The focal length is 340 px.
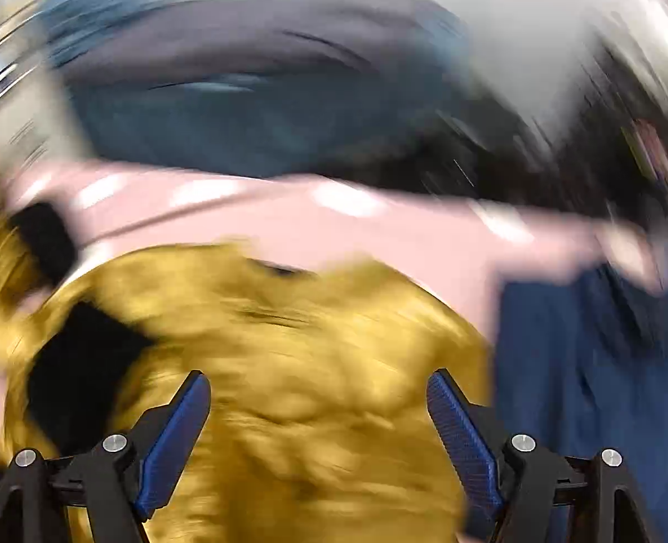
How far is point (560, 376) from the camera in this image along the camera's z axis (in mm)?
223

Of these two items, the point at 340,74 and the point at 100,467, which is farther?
the point at 340,74

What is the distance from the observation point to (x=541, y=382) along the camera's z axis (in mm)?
224

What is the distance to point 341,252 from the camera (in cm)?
38.0

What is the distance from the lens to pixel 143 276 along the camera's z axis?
12.19 inches

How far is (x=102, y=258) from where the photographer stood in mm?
373

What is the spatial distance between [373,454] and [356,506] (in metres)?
0.04

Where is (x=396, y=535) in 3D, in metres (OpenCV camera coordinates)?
(0.045, 0.176, 0.177)

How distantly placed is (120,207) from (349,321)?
0.39 metres

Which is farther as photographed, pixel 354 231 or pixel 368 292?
pixel 354 231

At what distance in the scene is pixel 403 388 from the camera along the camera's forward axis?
0.785 feet

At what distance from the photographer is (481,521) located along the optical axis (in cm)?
17.3

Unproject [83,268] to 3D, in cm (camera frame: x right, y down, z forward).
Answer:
(-32.9, -0.7, 36.3)

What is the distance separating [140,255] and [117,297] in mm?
56

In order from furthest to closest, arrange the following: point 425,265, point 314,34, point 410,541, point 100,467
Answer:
point 314,34, point 425,265, point 410,541, point 100,467

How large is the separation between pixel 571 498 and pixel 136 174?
1.984ft

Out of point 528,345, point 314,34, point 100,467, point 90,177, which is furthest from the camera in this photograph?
point 314,34

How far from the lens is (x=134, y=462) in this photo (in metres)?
0.06

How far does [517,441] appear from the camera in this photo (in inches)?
2.74

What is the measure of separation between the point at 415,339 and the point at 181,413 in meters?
0.21

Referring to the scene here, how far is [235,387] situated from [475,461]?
21.4 cm

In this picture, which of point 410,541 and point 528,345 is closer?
point 410,541

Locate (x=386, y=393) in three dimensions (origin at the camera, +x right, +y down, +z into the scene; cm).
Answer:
(3.9, 8.9, 23.8)
